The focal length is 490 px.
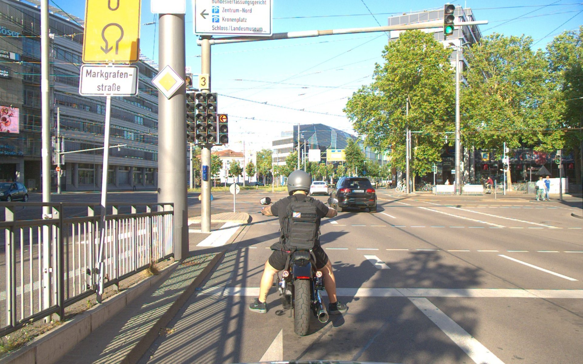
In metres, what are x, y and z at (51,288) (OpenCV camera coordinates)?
(-2.03, 0.87, 4.06)

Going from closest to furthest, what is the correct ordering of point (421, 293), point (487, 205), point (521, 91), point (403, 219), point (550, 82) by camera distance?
point (421, 293) → point (403, 219) → point (487, 205) → point (521, 91) → point (550, 82)

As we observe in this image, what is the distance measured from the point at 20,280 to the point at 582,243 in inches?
518

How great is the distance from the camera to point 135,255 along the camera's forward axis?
604 centimetres

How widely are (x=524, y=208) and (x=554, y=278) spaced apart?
2100 cm

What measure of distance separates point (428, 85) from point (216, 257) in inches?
2262

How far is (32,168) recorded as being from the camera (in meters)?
72.1

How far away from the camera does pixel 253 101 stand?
26212mm

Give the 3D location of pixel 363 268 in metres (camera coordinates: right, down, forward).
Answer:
(1.20, 1.51, 8.68)

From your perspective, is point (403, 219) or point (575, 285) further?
point (403, 219)

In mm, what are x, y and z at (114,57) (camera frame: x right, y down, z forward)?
(-1931, -1233, 5194)

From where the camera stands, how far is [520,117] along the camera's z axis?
61804 mm

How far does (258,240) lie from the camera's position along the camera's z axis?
40.1 ft

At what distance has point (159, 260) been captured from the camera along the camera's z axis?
6932 mm

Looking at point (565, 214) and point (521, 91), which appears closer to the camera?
point (565, 214)

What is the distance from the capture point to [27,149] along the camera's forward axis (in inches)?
2709

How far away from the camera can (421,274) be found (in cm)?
817

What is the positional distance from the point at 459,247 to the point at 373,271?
13.1 feet

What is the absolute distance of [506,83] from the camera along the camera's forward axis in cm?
6150

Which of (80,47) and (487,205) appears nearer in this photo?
(80,47)

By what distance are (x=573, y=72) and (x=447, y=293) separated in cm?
4730

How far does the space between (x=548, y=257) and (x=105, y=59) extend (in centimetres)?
926

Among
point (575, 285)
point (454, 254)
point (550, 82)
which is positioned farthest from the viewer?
point (550, 82)
